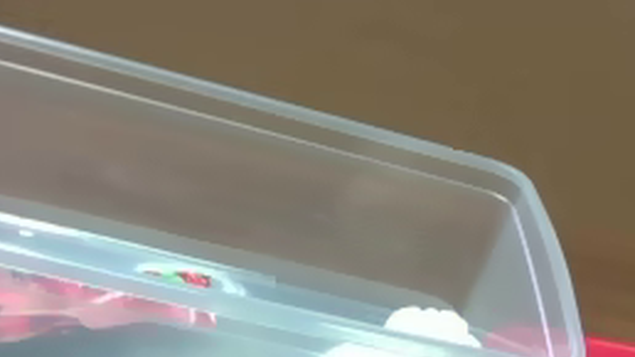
Query: Range to the spot at (274, 6)?
Result: Roughly 22.6 inches.
Query: How much distance separates the camera from the spot at (97, 198)?
Result: 17.6 inches, roughly.
Query: checking depth order, the spot at (567, 230) or the spot at (43, 264) nearer the camera?
Result: The spot at (43, 264) is nearer.
Query: How distant is the spot at (43, 264) from the spot at (274, 6)?
Result: Just about 13.8 inches.
